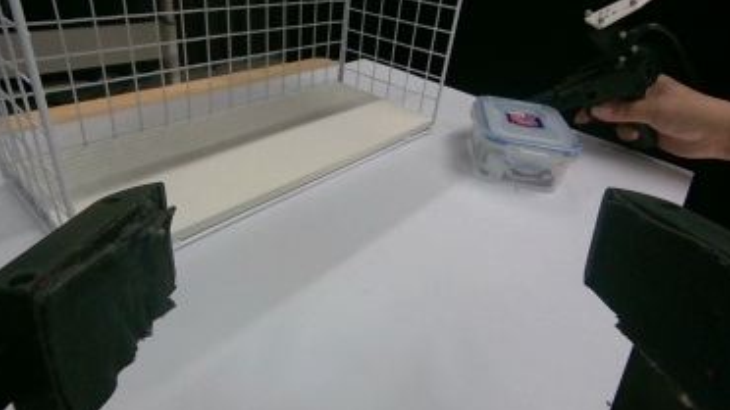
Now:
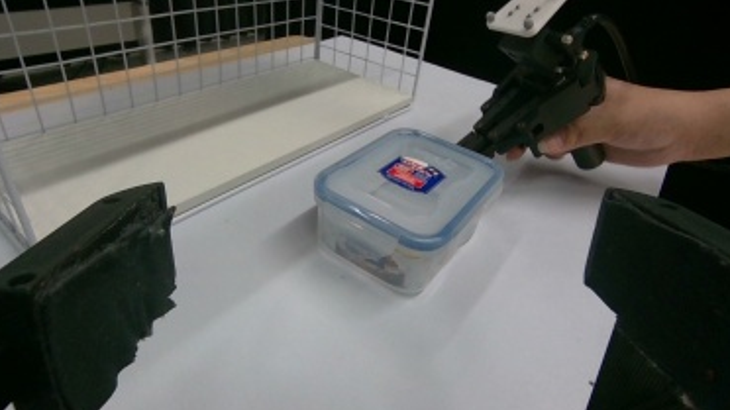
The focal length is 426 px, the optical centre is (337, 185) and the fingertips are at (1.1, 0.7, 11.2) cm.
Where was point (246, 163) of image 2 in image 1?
[273, 180]
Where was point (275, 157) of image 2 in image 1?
[302, 175]
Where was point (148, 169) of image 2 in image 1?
[180, 183]
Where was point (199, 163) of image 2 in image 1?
[228, 179]
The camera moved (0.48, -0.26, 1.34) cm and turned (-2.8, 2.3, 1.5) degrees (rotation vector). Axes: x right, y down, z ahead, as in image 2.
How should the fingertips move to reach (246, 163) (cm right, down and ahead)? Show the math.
Match in image 1: (273, 180)
Lens distortion: small
Without the rotation = (273, 180) rotated by (2.8, -2.3, -1.5) degrees = (255, 161)
Parallax in x = 255 − 246 = 9 px, too small to triangulate
Estimated depth ≈ 33.9 cm
Right of the camera = (x − centre x) × depth / focal length = (246 − 337) × 33.9 / 426 = -7.2 cm
Down from the camera = (y − centre y) × depth / focal length = (163 − 185) × 33.9 / 426 = -1.8 cm
From the fingertips = (right, down, depth) − fingertips = (-7.2, -1.8, 33.9) − (1.1, 0.7, 11.2) = (-8.3, -2.5, 22.7) cm
Between the fingers? no
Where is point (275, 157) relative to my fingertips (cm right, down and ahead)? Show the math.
Match in image 1: (302, 175)
Lens distortion: small
Without the rotation = (302, 175) rotated by (2.8, -2.3, -1.5) degrees = (284, 155)
Parallax in x = 284 − 275 = 9 px, too small to triangulate
Estimated depth ≈ 35.2 cm
Right of the camera = (x − centre x) × depth / focal length = (275 − 337) × 35.2 / 426 = -5.1 cm
Down from the camera = (y − centre y) × depth / focal length = (157 − 185) × 35.2 / 426 = -2.3 cm
From the fingertips = (right, down, depth) − fingertips = (-5.1, -2.3, 35.2) − (1.1, 0.7, 11.2) = (-6.2, -3.0, 24.0) cm
Between the fingers? no
